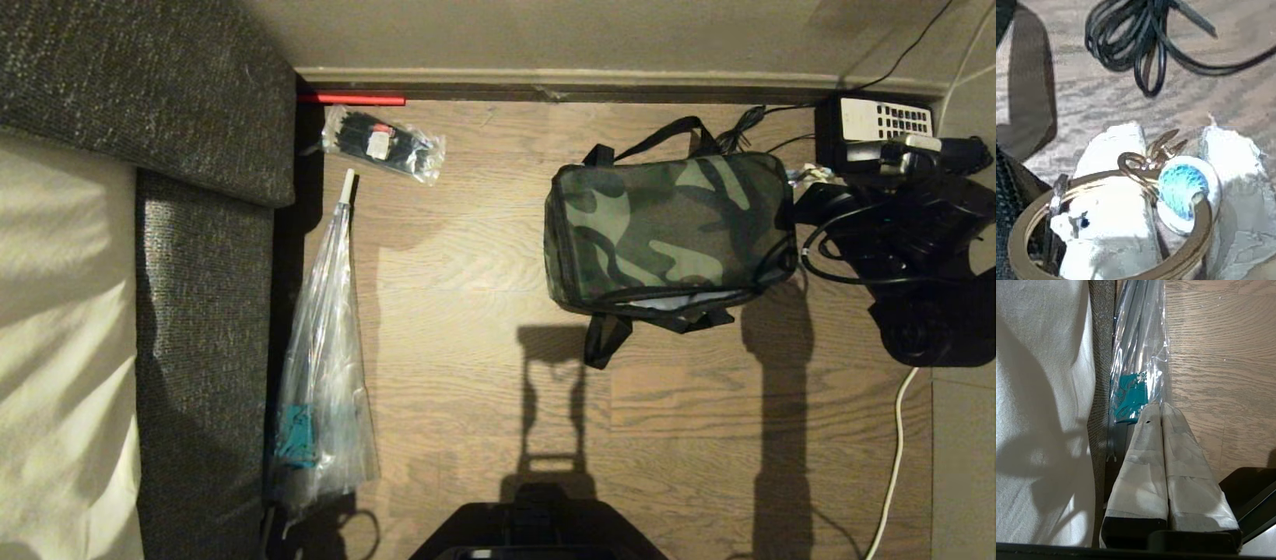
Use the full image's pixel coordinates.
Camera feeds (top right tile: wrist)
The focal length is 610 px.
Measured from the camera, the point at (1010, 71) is 13 inches away.
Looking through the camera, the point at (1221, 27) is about 13 inches away.
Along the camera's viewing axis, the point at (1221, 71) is 13 inches out.
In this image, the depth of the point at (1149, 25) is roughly 13 inches.
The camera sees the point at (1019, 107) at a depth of 13 inches.
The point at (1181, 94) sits 13 inches from the camera.
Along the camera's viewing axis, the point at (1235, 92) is 13 inches out.
